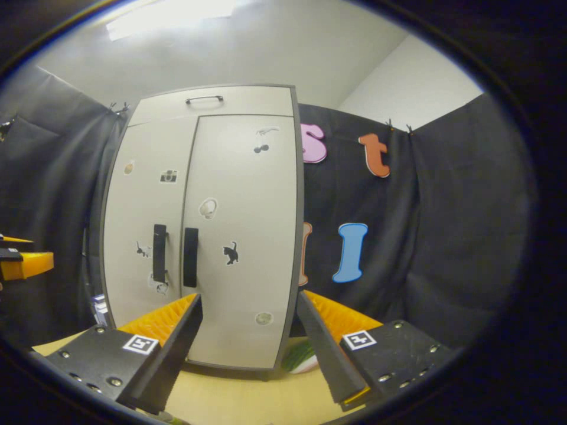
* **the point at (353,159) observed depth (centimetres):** 86.7
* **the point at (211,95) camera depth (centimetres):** 43.0
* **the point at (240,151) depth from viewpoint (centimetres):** 40.9
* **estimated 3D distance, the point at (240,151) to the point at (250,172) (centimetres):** 6.4
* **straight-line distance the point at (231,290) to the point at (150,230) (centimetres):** 23.5
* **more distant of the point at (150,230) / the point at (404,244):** point at (404,244)
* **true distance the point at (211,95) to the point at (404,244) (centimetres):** 113.0
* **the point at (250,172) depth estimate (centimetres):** 40.5
